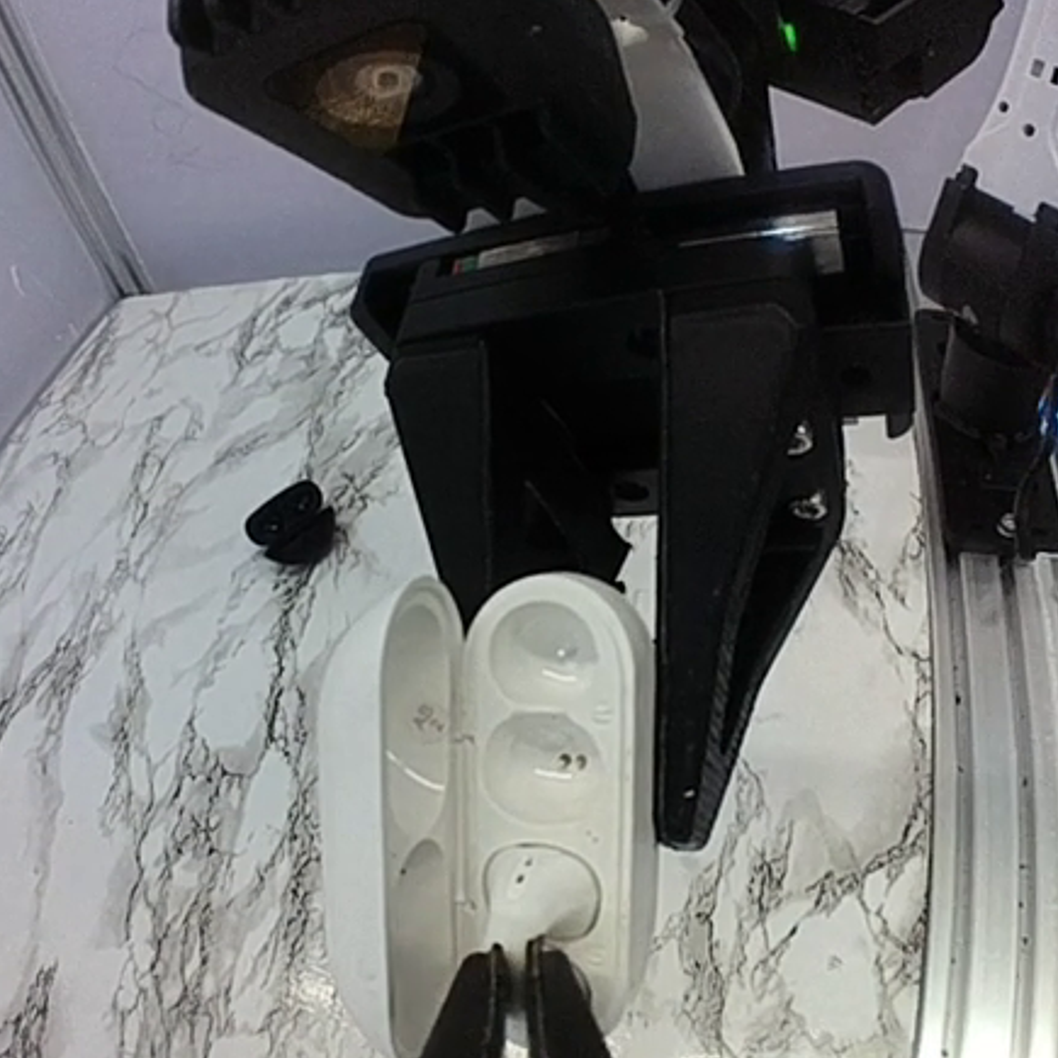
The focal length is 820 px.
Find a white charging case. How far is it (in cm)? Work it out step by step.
Pixel: (485, 743)
Edge pixels: (323, 825), (651, 812)
Apparent span = √((651 - 323)² + (825 - 812)²) = 328 px
Physical span ≈ 4.2 cm
Depth = focal length · physical span / apparent span = 820 · 4.2 / 328 = 10.5 cm
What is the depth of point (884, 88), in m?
0.17
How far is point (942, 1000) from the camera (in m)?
0.25
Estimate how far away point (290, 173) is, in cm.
65.0
